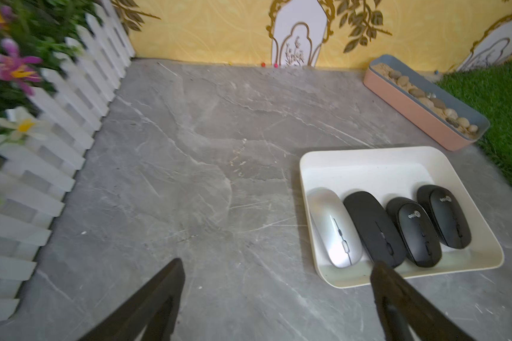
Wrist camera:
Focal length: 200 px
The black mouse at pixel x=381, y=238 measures 56 mm across.
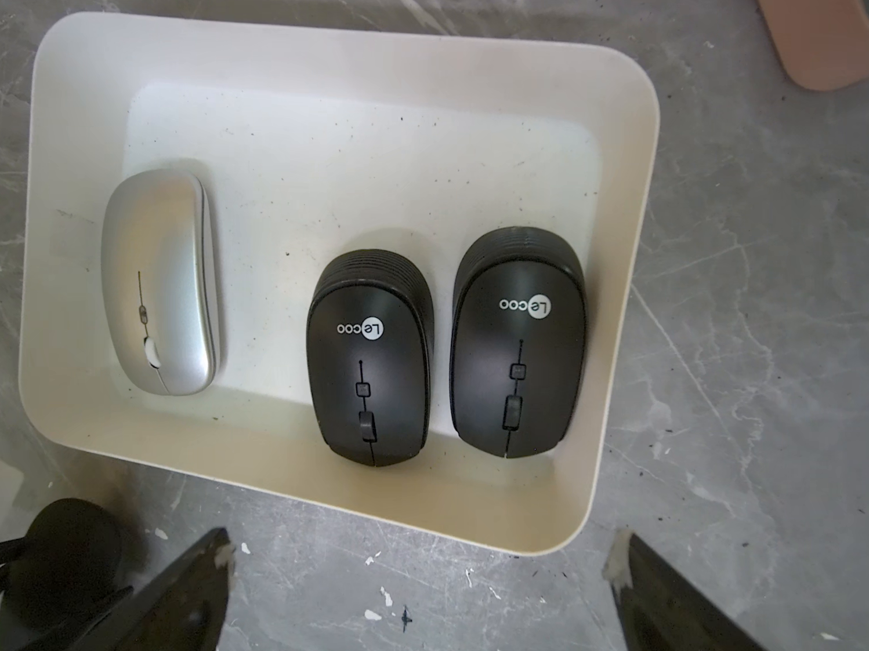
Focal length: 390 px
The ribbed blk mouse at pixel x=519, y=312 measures 56 mm across.
